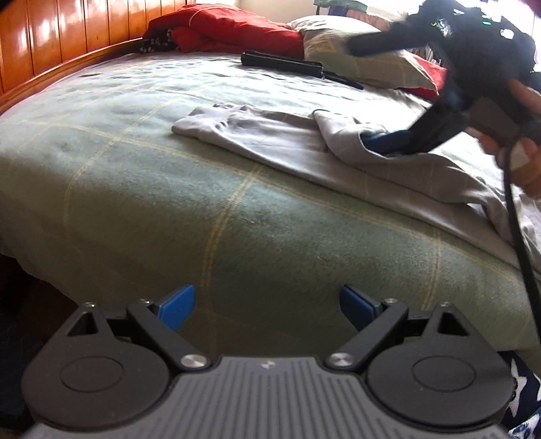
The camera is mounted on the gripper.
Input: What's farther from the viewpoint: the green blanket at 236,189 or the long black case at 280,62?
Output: The long black case
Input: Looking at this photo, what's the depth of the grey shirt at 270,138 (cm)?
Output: 23.3 centimetres
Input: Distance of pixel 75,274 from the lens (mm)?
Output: 210 millimetres
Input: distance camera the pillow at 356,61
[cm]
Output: 58.1 centimetres
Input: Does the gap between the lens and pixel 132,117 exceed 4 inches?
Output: Yes
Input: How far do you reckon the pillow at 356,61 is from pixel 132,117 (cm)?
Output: 63.9 centimetres
